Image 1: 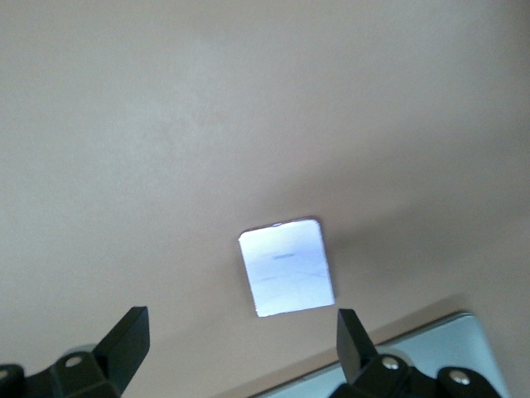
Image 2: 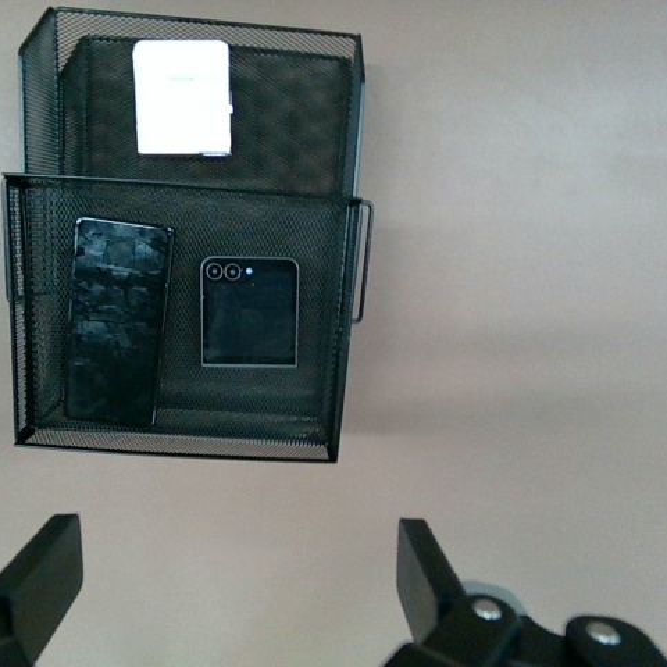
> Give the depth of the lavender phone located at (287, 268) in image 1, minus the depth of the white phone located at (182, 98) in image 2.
-12.6 cm
